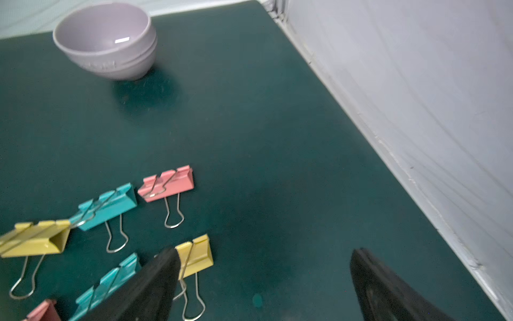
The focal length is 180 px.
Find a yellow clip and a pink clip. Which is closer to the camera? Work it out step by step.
Yellow clip: at (200, 261), depth ≈ 17.9 cm
Pink clip: at (175, 182), depth ≈ 21.1 cm
Depths: 17.9 < 21.1
Closer to the camera: yellow clip
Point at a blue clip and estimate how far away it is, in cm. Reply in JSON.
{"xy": [118, 275], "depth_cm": 17.0}
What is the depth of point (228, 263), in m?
0.188
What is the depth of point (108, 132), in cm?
25.1
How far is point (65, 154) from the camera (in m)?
0.231
